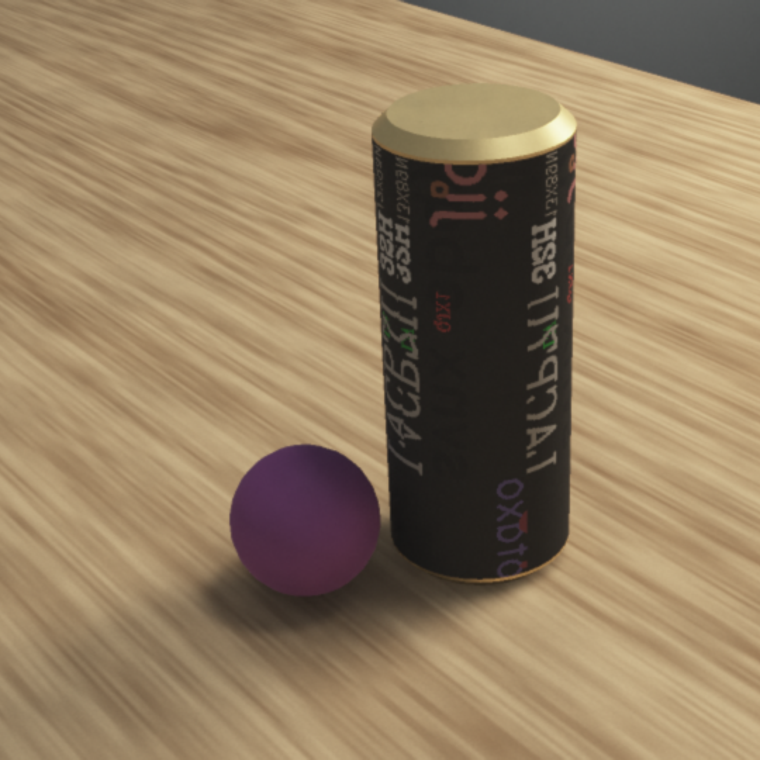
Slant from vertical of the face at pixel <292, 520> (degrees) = 33
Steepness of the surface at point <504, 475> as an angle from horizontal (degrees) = 90
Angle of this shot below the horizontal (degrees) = 28
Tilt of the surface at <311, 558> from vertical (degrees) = 3
